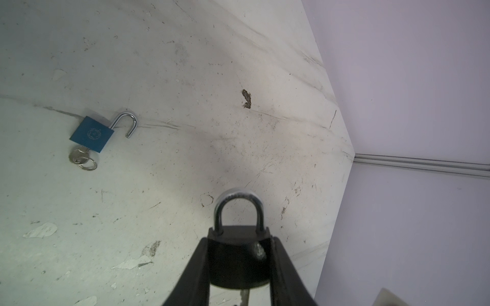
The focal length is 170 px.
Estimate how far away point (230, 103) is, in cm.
27.6
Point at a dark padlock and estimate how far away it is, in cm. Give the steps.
Pixel: (239, 251)
Opposite edges: (208, 238), (270, 238)
Size in pixels = 270 - 208 = 62 px
Actual size ≈ 3.1 cm
Distance = focal length * actual size / size in pixels = 170 * 3.1 / 62 = 8.5 cm
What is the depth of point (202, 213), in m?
0.258
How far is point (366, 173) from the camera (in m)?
0.710
